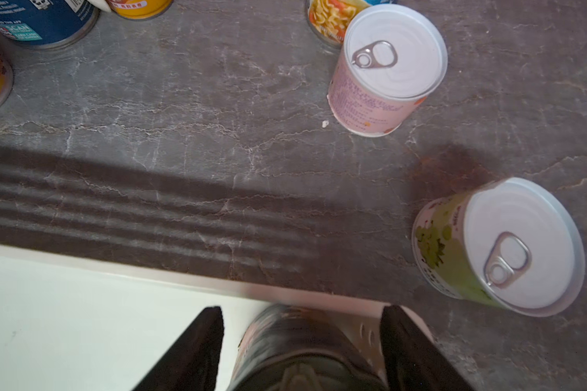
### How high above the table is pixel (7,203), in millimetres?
approximately 0 millimeters

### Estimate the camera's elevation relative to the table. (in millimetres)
approximately 211 millimeters

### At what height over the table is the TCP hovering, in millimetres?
approximately 105 millimeters

